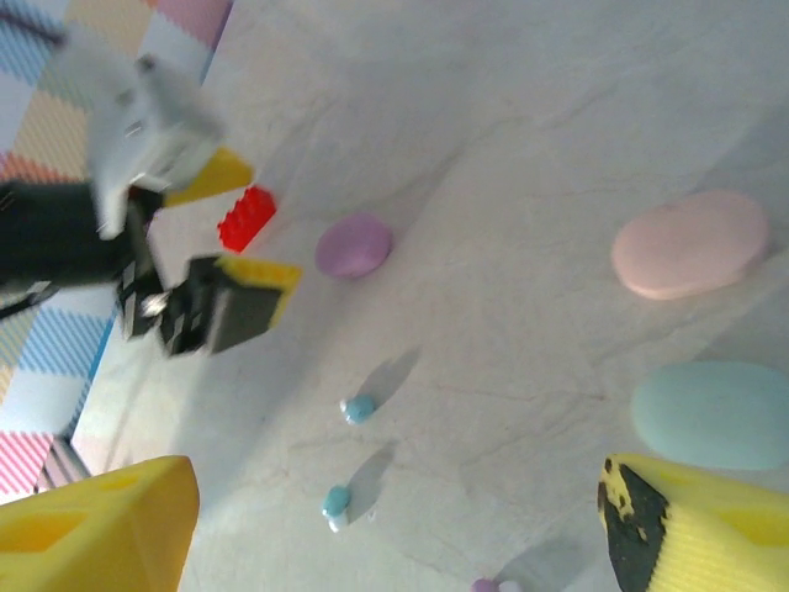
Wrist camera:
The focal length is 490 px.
In the comparison between the red brick at (247, 218) and the pink case at (690, 243), the closer to the camera is the pink case.
distance from the red brick at (247, 218) to the mint case at (715, 413) is roughly forty centimetres
The longest measurement of the red brick at (247, 218) is around seven centimetres.
A grasp on the pink case at (690, 243) requires a jaw opening of about four centimetres.
From where the picture was taken, the mint case at (715, 413) is about nineteen centimetres away.
Width-wise, the red brick at (247, 218) comes in at four centimetres.
